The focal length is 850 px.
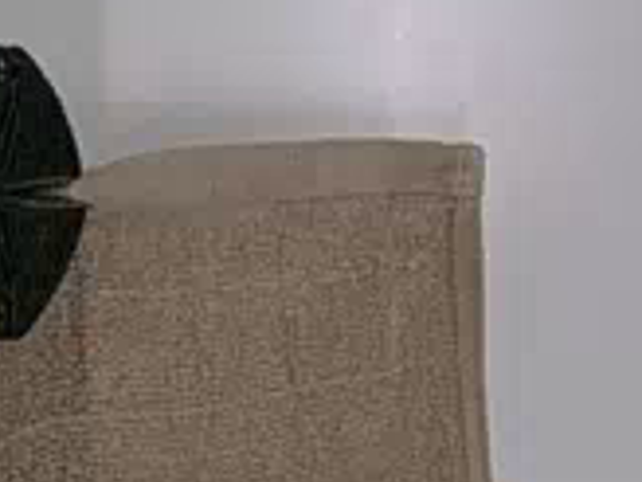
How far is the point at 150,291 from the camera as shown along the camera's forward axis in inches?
9.05

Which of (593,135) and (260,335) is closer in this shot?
(260,335)

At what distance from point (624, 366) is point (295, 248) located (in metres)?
0.15

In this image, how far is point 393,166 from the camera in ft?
0.85

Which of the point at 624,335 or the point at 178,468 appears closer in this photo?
the point at 178,468

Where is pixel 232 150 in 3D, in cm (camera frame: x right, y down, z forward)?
(-2.4, -2.6, 23.9)

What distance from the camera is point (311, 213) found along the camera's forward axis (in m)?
0.25

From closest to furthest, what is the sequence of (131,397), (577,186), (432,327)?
(131,397) < (432,327) < (577,186)

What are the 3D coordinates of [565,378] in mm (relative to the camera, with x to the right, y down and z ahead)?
(89, 49, 305)

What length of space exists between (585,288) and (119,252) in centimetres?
17.5

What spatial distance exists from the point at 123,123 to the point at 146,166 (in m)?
0.01

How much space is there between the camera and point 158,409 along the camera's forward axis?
228 millimetres

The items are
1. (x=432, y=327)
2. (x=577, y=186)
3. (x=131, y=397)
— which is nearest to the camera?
(x=131, y=397)

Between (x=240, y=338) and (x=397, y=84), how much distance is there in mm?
99

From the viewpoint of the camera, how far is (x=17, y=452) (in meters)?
0.21

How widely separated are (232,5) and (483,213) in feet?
0.34

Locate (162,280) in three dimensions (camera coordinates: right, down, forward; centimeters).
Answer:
(-4.2, 1.0, 23.2)

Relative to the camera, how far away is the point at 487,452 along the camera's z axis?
0.911ft

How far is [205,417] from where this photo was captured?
0.23 meters

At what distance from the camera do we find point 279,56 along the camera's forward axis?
25.6cm

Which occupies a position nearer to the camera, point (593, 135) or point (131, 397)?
point (131, 397)

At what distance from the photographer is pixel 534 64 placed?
12.14 inches
